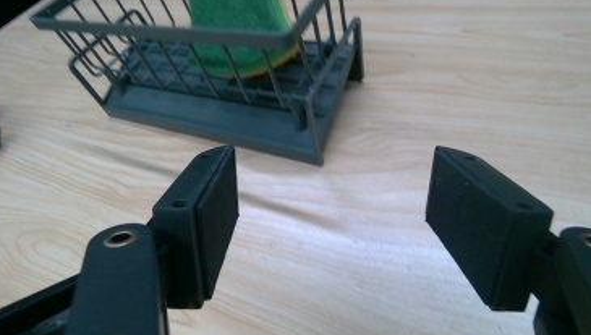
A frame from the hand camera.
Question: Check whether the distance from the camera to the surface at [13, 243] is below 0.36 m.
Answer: yes

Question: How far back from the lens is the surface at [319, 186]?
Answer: 0.237 m

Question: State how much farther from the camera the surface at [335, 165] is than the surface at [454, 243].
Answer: 0.157 m

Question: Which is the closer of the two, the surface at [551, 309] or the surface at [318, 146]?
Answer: the surface at [551, 309]

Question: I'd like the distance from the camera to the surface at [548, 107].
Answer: 0.233 m

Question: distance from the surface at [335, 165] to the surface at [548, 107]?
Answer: 0.150 m

